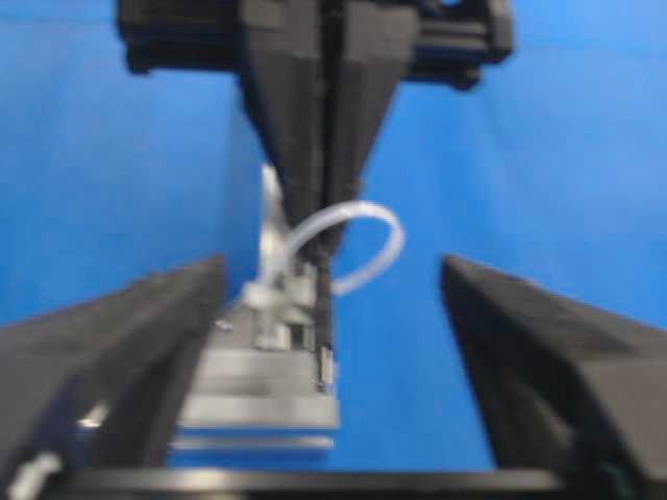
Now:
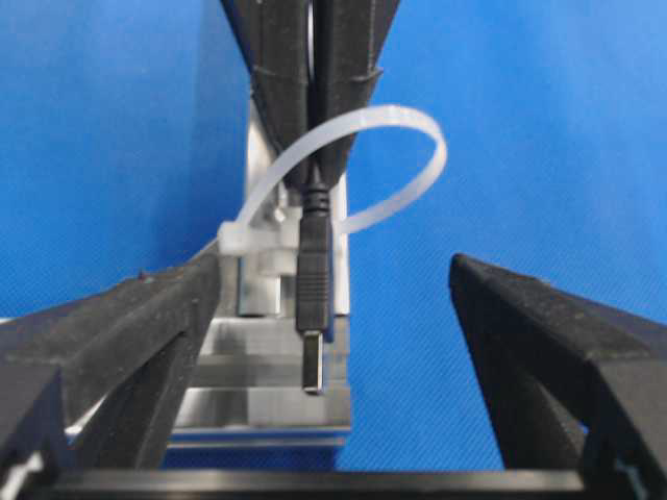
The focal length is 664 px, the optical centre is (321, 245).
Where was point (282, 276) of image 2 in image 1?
[291, 324]
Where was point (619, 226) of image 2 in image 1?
hidden
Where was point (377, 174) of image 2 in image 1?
[356, 263]
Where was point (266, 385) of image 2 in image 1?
[276, 397]
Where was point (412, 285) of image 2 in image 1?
[381, 342]
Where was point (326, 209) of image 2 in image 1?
[323, 270]
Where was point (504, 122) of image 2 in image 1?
[450, 229]
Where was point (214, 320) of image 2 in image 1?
[240, 352]
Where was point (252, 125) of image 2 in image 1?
[267, 222]
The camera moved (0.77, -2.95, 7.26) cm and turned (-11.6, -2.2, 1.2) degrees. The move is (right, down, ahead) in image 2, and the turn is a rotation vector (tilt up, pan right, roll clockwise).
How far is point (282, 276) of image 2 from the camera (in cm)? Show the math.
In image 1: (291, 324)
Lens distortion: small
With the camera's turn undone = (291, 324) rotated by (11.6, 2.2, -1.2) degrees = (317, 189)
Shift in y = 189 - 276 = -87 px
Pixels from centre = 189 - 245 = -56 px
Depth = (focal length * move down - pixels from centre * move ahead) / shift = (664 * (-2.95) - (-56) * 7.26) / (-87) = (-1958.8 - (-406.56)) / (-87) = -1552.24 / (-87) = 17.8 cm
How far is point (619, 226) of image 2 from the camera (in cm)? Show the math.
In image 1: hidden, so can't triangulate
Depth ~ 22.2 cm
